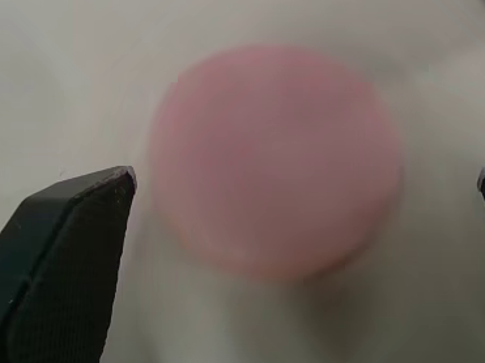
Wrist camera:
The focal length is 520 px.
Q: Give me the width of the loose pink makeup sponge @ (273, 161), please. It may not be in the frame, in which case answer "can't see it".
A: 5.3 centimeters
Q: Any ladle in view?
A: No
